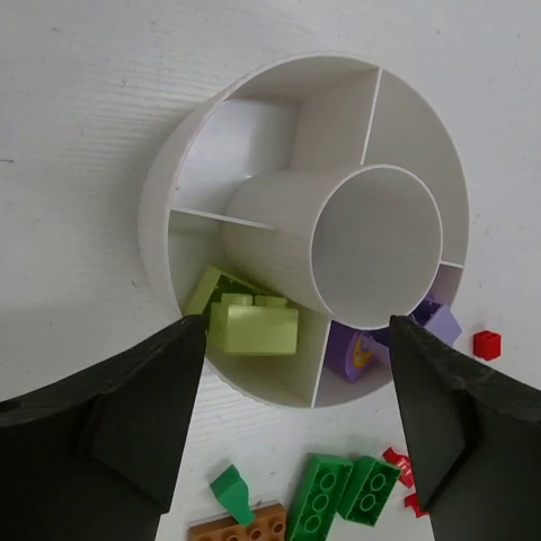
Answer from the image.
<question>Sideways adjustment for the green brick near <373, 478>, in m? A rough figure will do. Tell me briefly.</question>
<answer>From here, 0.05 meters right.</answer>
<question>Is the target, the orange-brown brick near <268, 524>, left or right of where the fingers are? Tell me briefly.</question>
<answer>From what I can see, left.</answer>
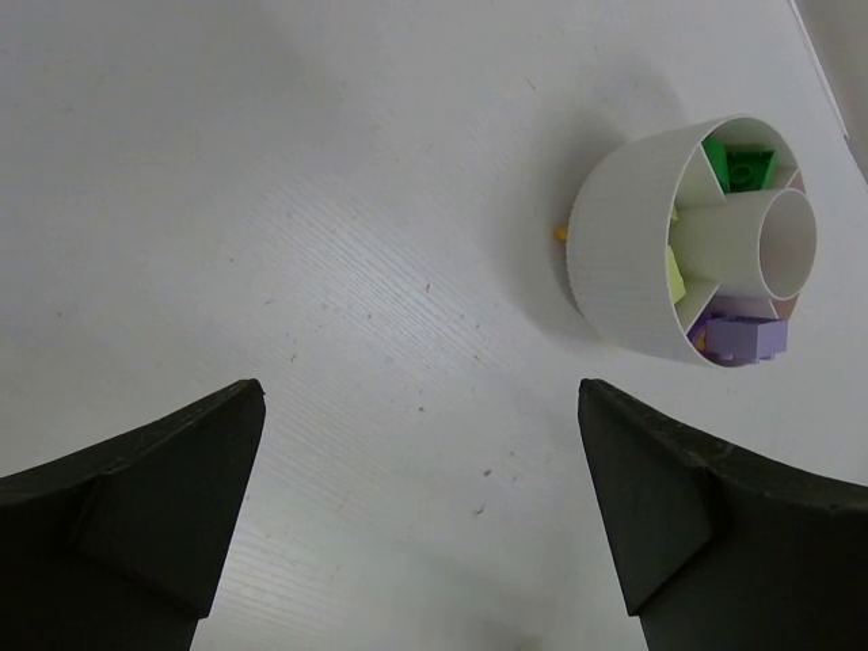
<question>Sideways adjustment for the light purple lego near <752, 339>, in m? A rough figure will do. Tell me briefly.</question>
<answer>From here, 0.18 meters right.</answer>
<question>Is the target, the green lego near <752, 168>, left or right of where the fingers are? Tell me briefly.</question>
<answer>From what I can see, right.</answer>
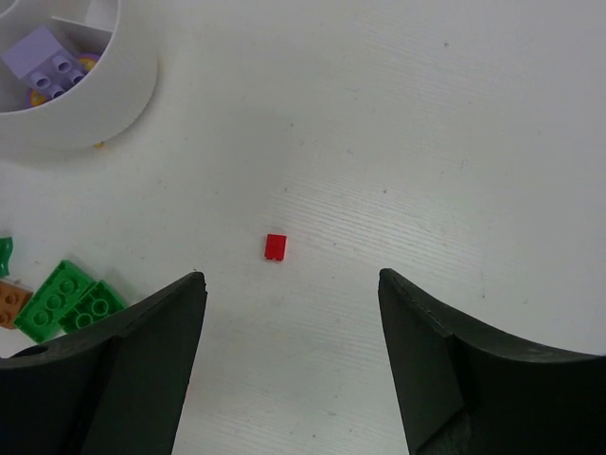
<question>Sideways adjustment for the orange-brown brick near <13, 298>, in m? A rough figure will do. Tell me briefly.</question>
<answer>From here, 0.23 meters left.</answer>
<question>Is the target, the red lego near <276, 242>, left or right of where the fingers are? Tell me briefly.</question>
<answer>From what I can see, left.</answer>
